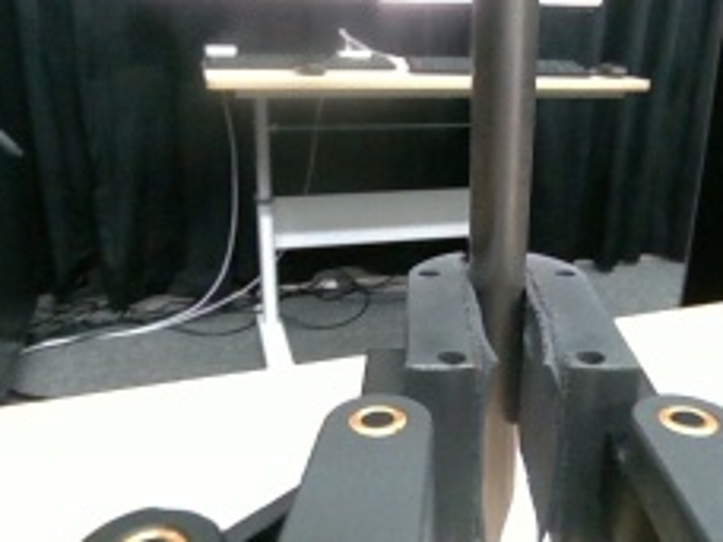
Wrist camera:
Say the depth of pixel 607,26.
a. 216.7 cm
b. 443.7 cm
a. 216.7 cm

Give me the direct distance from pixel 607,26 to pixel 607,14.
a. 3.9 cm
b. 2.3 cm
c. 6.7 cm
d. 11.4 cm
a. 3.9 cm

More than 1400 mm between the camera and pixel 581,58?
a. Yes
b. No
a. Yes

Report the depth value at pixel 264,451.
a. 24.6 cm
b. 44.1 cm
b. 44.1 cm

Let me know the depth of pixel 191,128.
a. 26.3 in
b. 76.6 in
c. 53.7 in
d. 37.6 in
b. 76.6 in

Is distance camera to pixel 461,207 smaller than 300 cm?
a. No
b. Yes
b. Yes

